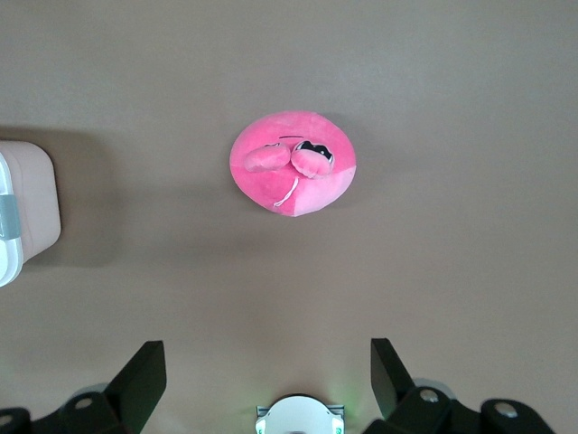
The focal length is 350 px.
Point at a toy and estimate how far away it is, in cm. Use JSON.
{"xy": [292, 162], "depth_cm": 44.7}
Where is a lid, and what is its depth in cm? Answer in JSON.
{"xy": [11, 243], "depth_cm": 50.8}
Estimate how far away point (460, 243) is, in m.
0.64
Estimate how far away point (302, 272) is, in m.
0.67
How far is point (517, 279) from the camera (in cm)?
65.0
